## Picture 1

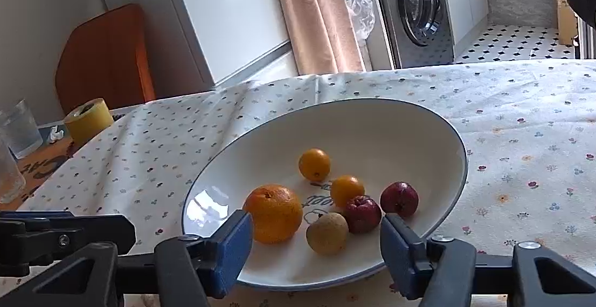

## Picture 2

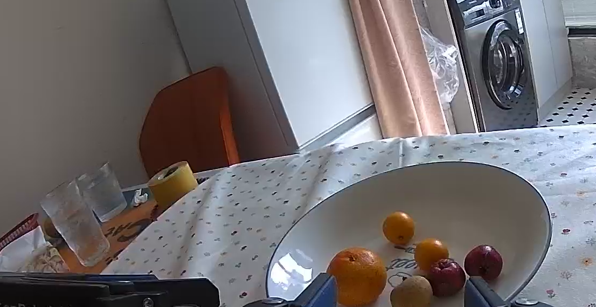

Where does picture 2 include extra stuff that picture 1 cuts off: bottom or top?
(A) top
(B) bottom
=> (A) top
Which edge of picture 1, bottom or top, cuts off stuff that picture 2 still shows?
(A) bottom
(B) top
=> (B) top
